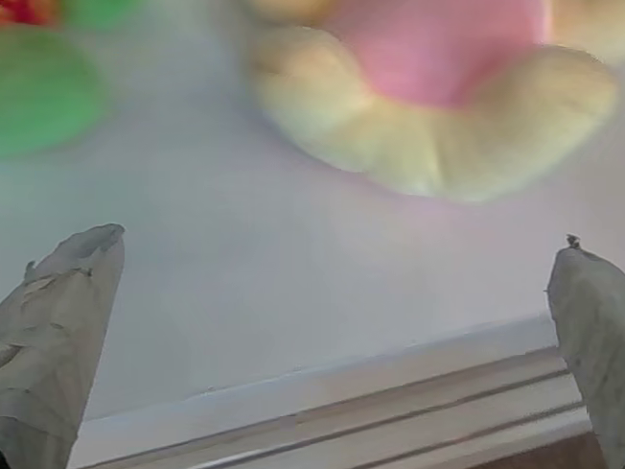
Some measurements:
Measured from the camera, pixel column 336, row 278 is 244 mm away.
The picture puts pixel column 384, row 85 at a depth of 229 mm.
The actual distance between pixel column 210, row 295 and pixel column 384, row 85 is close to 99 mm.
Measured from the camera, pixel column 305, row 218 is 250 mm away.
Pixel column 537, row 279 is at a depth of 265 mm.
